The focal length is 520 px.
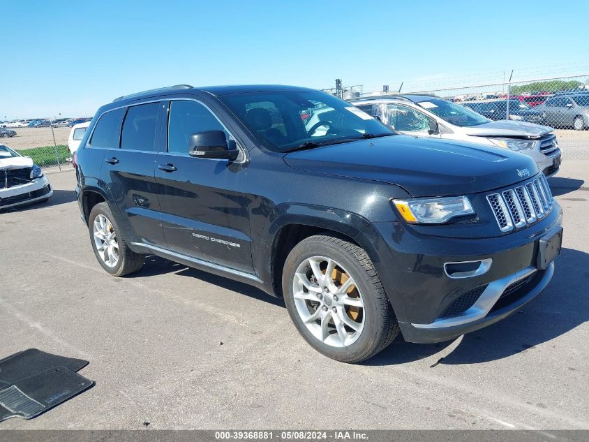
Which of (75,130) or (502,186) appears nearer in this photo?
(502,186)

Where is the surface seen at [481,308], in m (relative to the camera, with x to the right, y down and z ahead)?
(1.08, 0.51, 2.99)

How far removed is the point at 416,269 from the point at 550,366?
115 centimetres

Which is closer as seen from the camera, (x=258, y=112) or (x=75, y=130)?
(x=258, y=112)

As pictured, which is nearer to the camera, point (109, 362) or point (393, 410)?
point (393, 410)

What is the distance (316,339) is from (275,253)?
0.66 m

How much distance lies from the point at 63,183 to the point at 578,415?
15521 millimetres

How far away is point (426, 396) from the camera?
3.03 meters

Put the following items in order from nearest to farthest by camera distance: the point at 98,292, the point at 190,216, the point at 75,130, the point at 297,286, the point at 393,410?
the point at 393,410
the point at 297,286
the point at 190,216
the point at 98,292
the point at 75,130

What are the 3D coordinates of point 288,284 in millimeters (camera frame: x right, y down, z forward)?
(-41, 443, 3602)

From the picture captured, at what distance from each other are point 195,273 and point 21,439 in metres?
2.89

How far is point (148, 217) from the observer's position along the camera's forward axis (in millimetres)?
4813

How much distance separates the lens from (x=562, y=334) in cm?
361

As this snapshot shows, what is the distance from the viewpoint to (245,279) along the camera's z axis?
4.00m

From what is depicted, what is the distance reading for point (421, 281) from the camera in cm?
293

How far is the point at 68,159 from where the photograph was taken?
19.3 meters

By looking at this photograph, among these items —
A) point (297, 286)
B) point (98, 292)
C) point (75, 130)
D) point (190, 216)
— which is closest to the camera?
point (297, 286)

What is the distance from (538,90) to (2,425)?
85.0 ft

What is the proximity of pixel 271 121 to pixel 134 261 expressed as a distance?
244cm

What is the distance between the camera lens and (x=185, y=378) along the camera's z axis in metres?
3.43

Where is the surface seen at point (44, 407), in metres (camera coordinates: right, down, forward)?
(-1.55, 1.15, 3.19)

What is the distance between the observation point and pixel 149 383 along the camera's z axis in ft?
11.2

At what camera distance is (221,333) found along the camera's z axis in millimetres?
4086
